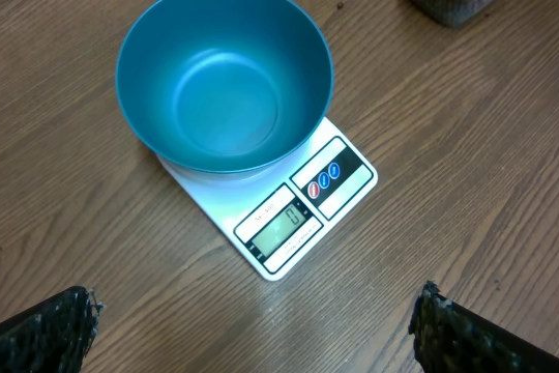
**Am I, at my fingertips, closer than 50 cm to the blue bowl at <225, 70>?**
Yes.

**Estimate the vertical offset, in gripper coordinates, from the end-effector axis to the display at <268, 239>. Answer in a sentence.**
The up/down offset of the display at <268, 239> from the tool axis, in the gripper's frame, is 11 cm down.

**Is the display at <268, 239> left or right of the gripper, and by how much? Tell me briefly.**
Roughly 1 cm to the right for the display at <268, 239>.

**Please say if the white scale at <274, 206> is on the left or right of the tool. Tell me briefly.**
Right for the white scale at <274, 206>.

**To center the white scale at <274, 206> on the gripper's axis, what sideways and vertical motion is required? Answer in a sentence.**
The in-plane displacement from the gripper axis to the white scale at <274, 206> amounts to 2 cm to the right and 8 cm down.

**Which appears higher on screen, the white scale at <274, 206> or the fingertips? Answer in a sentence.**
In the frame, the white scale at <274, 206> appears higher than the fingertips.

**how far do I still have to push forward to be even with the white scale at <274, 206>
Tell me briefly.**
About 20 cm, forward only.

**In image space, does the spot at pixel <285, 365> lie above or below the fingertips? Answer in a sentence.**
In the photo, the spot at pixel <285, 365> is below the fingertips.

